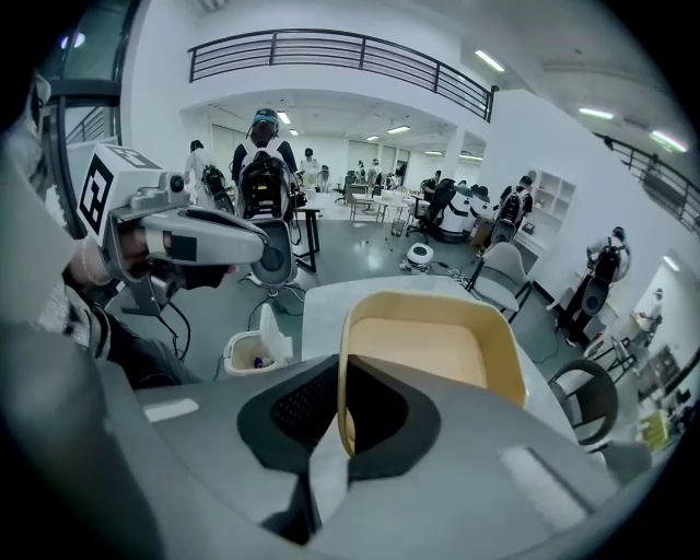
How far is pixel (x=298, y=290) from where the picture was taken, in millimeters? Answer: 1557 millimeters.
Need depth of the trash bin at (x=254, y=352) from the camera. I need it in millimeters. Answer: Estimated at 844 millimeters.
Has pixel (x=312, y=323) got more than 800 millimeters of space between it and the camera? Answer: nope
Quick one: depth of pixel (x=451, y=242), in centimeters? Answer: The camera is 286.4 centimeters from pixel (x=451, y=242).
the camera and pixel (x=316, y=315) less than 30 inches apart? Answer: yep
